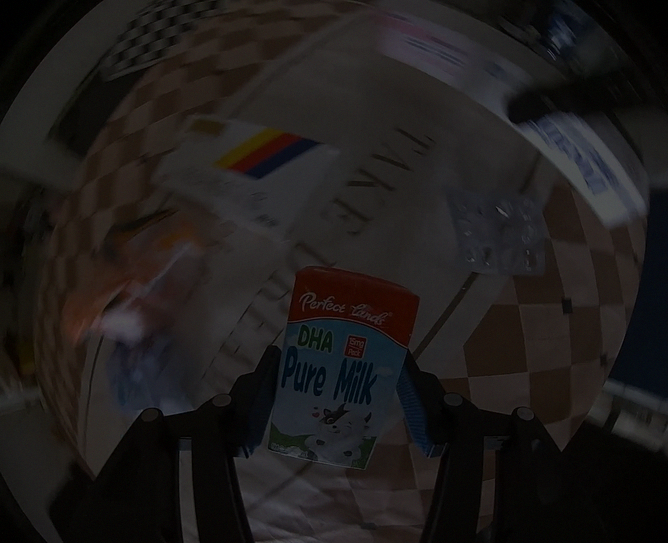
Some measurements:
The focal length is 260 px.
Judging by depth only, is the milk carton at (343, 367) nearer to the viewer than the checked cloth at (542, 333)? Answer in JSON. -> {"answer": true}
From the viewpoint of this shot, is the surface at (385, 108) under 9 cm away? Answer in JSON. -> {"answer": false}
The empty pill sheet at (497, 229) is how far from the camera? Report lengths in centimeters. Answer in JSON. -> {"answer_cm": 15.0}
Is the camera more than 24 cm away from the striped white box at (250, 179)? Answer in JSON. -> {"answer": false}
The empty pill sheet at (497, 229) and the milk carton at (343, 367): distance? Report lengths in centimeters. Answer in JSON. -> {"answer_cm": 14.0}
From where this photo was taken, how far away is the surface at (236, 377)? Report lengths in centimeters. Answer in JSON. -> {"answer_cm": 16.8}
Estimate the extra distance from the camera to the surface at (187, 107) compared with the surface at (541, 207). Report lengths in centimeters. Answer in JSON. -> {"answer_cm": 3.4}
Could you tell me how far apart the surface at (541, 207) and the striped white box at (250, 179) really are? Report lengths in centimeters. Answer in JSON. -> {"answer_cm": 22.5}
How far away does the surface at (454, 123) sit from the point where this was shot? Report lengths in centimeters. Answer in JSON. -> {"answer_cm": 15.4}
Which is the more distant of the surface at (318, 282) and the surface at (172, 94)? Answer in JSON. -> {"answer": "surface at (172, 94)"}
